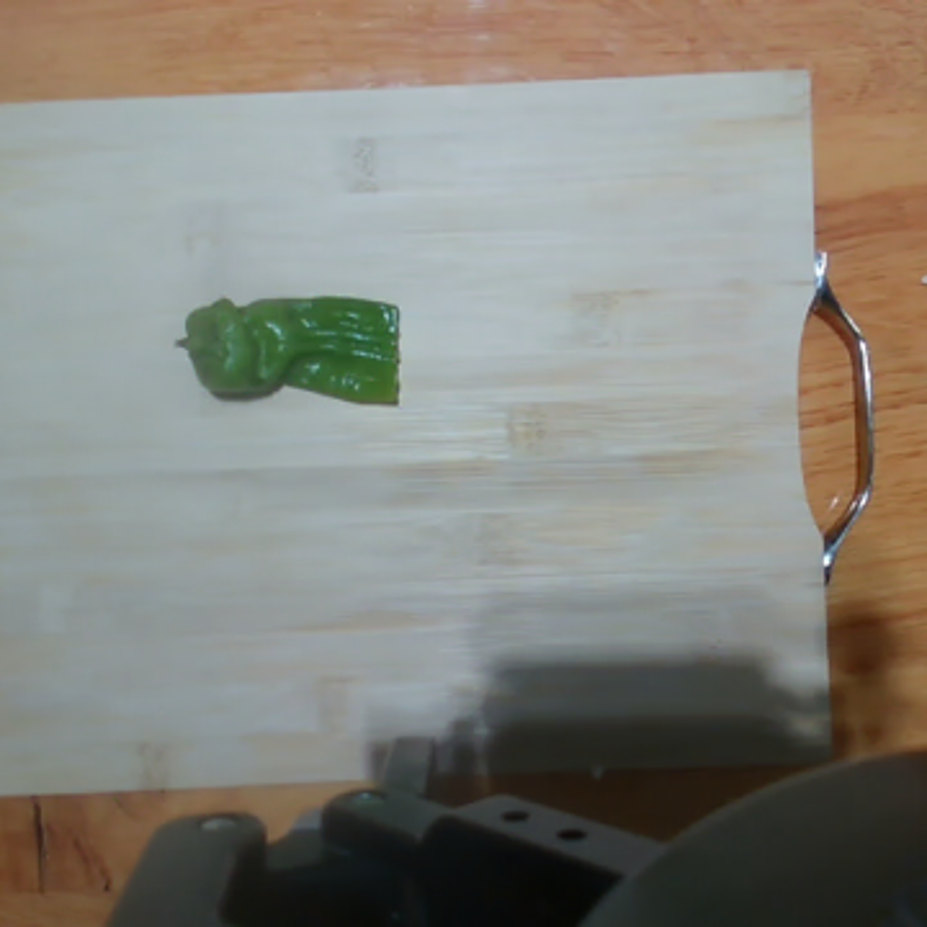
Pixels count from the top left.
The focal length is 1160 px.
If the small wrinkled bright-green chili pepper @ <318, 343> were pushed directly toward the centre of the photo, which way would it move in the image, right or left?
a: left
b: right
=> b
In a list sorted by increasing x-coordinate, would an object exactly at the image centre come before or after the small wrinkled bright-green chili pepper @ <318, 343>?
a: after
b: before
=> a
